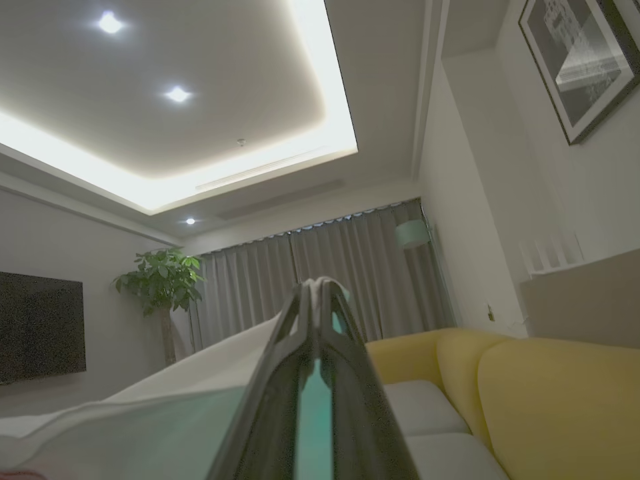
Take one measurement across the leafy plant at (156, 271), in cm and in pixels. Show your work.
Real size ≈ 59.2 cm
Opposite edges: (154, 250), (162, 308)
Apparent size = √((162 - 154)² + (308 - 250)²) = 59 px
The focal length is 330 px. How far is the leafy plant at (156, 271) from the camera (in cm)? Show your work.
Distance = focal length · real size / apparent size = 330 · 59.2 / 59 = 331.1 cm
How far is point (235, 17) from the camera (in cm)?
174.9
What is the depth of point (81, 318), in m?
2.56
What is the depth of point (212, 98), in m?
2.31
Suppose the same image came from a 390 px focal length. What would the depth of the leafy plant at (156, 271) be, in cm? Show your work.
Distance = focal length · real size / apparent size = 390 · 59.2 / 59 = 391.3 cm
